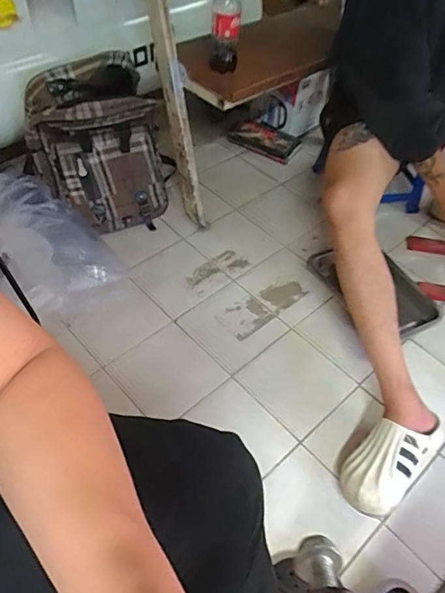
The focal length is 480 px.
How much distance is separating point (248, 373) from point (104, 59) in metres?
0.727

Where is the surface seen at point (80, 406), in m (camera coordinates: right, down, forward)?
(-0.089, 0.070, 0.299)

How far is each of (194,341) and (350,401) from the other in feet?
1.184

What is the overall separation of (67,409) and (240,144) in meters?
1.252

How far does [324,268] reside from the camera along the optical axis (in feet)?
3.838

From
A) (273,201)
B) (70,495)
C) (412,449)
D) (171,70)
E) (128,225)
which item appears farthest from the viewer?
(273,201)

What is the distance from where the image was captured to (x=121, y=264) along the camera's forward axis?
42.62 inches

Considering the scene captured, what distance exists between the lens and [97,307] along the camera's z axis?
1.075 m

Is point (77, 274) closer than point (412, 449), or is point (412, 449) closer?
point (412, 449)

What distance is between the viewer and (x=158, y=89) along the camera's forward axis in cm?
109.9

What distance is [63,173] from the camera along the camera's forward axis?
1.097 m

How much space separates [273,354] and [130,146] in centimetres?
58.7

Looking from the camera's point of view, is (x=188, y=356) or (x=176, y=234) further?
(x=176, y=234)

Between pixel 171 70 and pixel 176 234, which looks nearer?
pixel 171 70

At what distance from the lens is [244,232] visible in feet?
4.199

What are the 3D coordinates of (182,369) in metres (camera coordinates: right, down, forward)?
(-0.088, 0.160, 1.041)

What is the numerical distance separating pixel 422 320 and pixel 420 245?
236 millimetres

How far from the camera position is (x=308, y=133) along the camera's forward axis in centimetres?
136.3

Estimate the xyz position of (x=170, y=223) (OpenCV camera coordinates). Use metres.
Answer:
(-0.137, -0.193, 1.255)

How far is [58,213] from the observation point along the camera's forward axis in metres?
1.035

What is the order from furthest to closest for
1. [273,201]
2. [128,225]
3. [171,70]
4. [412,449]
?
[273,201] → [128,225] → [171,70] → [412,449]

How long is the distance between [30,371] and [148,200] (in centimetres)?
92.5

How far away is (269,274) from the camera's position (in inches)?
46.69
